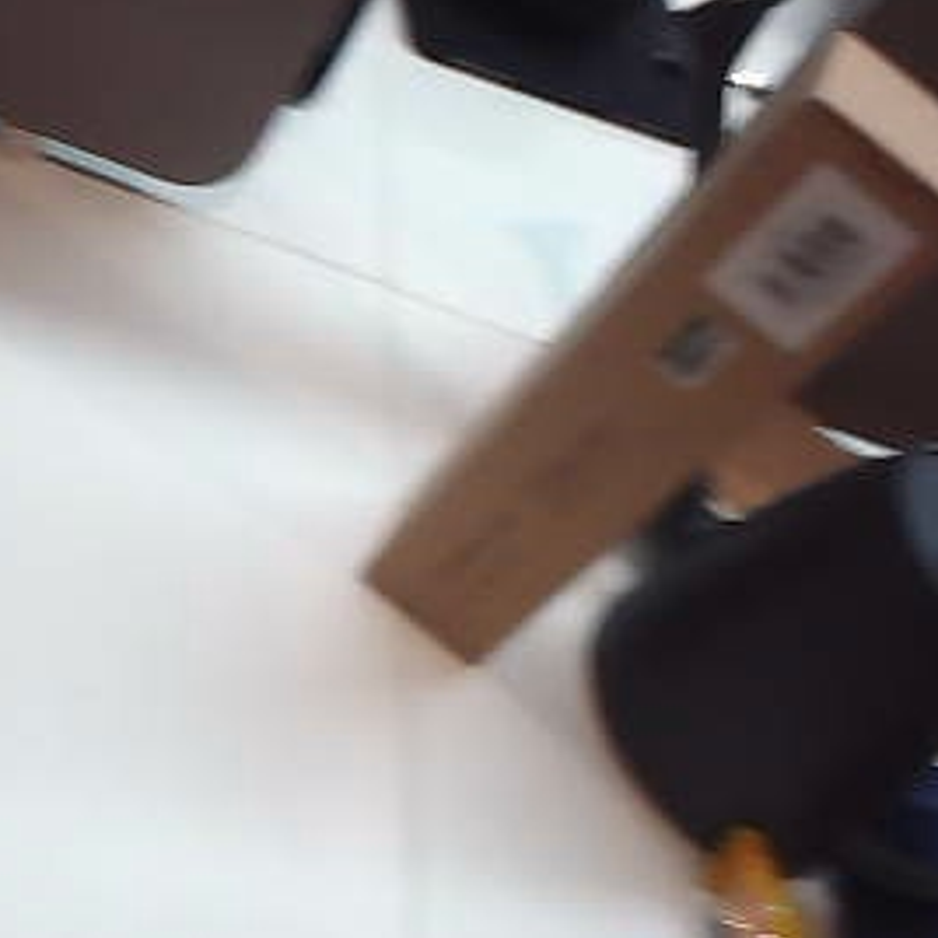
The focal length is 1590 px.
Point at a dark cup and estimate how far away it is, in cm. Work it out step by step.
Position in the image: (803, 649)
Opposite edges: (719, 523), (926, 765)
Size in pixels = √((926 − 719)² + (765 − 523)²) = 318 px
Real size ≈ 12.6 cm
Distance from the camera = focal length × real size / size in pixels = 1590 × 12.6 / 318 = 63.0 cm
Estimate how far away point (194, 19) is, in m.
0.664
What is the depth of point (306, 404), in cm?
73.8
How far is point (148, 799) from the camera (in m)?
0.582
